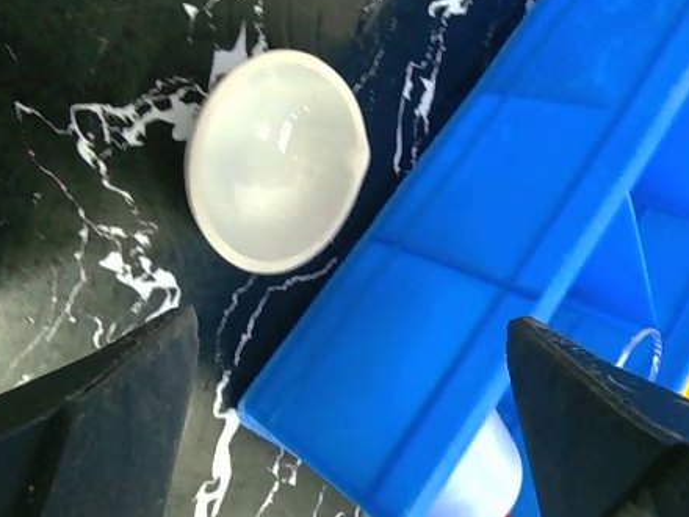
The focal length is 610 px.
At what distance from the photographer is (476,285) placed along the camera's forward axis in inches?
7.96

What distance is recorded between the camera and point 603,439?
0.09m

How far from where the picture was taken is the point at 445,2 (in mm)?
239

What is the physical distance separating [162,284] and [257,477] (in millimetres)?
100

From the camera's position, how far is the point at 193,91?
0.18 meters

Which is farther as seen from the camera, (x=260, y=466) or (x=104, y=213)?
(x=260, y=466)

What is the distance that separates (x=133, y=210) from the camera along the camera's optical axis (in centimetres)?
17.8

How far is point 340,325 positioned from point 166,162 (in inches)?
3.29

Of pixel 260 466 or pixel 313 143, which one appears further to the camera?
pixel 260 466

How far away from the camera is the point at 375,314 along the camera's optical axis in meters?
0.22

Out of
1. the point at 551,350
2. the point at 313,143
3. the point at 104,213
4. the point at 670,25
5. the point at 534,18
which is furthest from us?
the point at 534,18

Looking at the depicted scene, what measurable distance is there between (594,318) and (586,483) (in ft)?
0.96

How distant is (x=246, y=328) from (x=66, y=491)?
0.14 meters

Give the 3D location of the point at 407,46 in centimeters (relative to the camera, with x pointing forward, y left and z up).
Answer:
(23.3, -2.4, 8.2)

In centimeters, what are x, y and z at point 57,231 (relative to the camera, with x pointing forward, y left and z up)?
(16.5, 7.7, 0.7)

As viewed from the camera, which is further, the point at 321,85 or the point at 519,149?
the point at 519,149

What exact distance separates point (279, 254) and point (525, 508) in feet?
0.74

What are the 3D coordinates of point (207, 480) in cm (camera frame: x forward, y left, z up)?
(22.9, 5.1, -8.2)

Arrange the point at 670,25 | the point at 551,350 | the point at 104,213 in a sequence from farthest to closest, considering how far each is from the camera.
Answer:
1. the point at 670,25
2. the point at 104,213
3. the point at 551,350

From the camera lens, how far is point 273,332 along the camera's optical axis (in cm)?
22.9

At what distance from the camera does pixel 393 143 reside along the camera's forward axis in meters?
0.24

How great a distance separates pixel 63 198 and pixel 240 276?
0.07m

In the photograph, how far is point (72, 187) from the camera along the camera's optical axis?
0.538 feet
